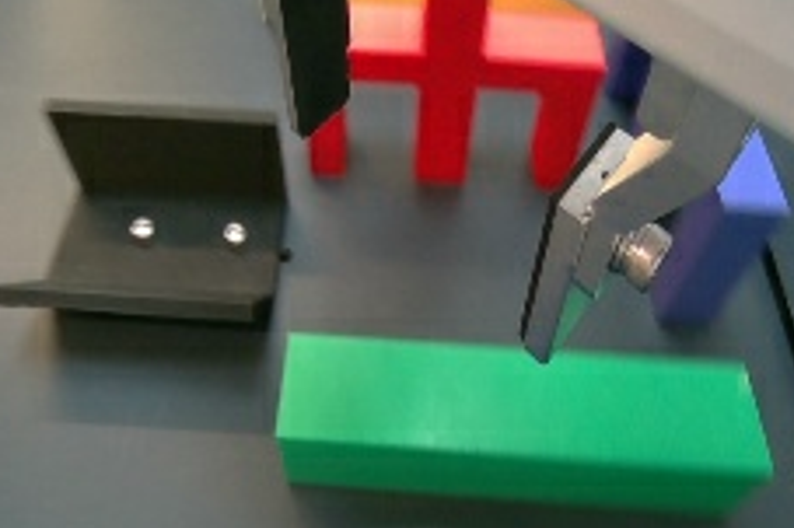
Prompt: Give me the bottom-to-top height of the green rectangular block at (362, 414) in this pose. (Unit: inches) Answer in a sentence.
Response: Its top is 1.5 in up.

